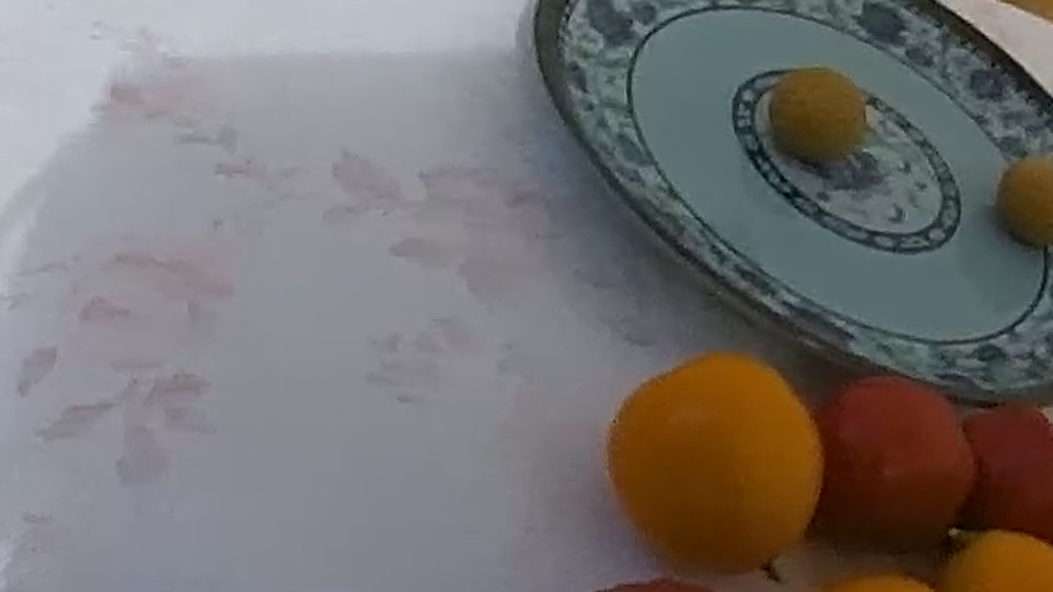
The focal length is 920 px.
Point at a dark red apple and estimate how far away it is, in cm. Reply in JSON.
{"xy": [896, 451], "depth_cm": 14.8}
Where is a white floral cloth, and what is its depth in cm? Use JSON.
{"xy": [171, 269], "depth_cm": 16.3}
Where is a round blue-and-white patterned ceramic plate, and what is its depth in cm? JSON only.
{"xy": [879, 255], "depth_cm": 20.7}
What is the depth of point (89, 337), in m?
0.151
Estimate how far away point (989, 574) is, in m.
0.140
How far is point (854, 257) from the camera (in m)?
0.205
